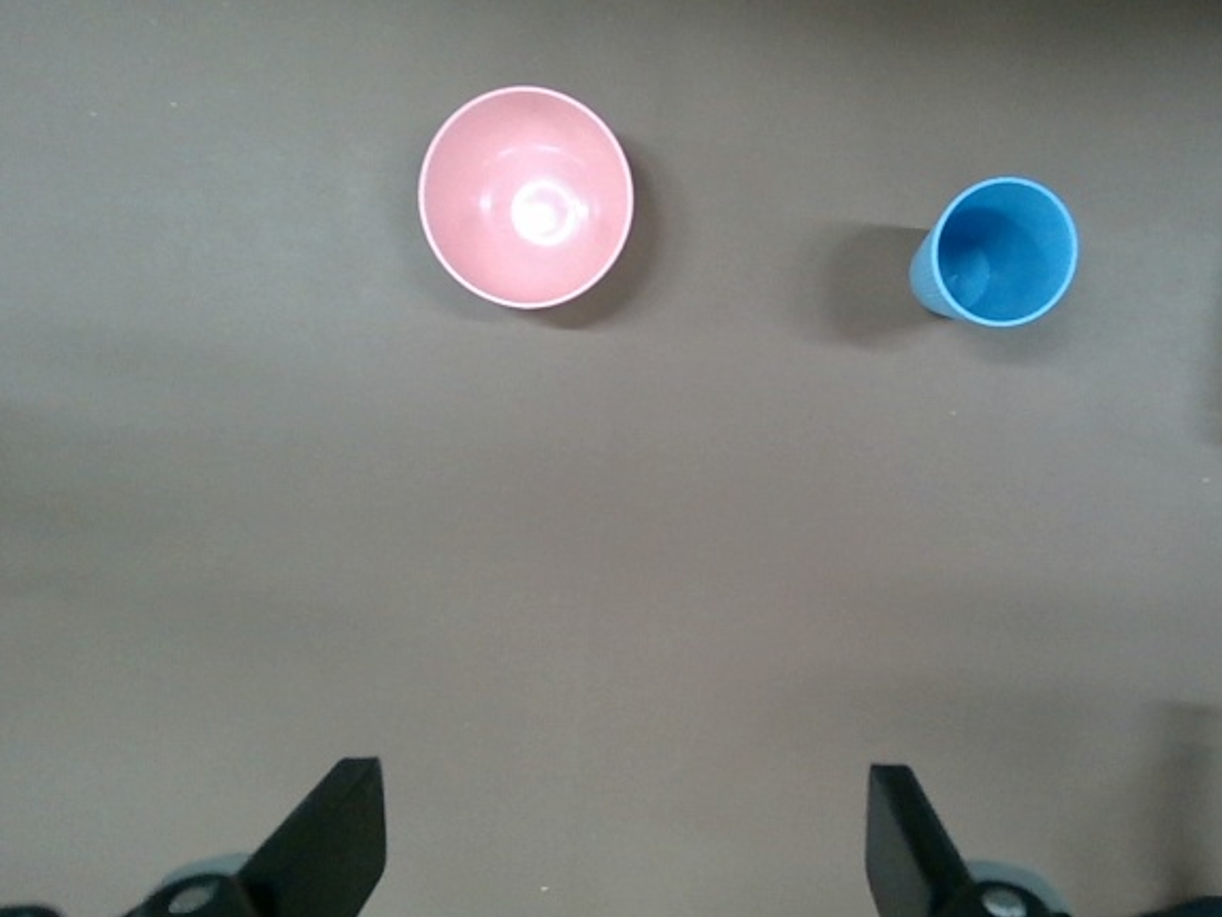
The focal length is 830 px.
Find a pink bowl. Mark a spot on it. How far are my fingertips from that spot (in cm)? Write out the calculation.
Where the fingertips would meet: at (633, 781), depth ≈ 16.4 cm
Pink bowl: at (523, 190), depth ≈ 55.8 cm
Ahead = object depth − fingertip depth = 55.8 − 16.4 = 39.4 cm
Right of the fingertips ≈ -10.1 cm
Down from the fingertips ≈ -25.7 cm
Total distance = √(ahead² + right² + down²) = √(39.4² + (-10.1)² + (-25.7)²) = 48.1 cm
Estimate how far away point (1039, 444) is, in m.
0.585
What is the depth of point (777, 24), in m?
0.552
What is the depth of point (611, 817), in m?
0.628
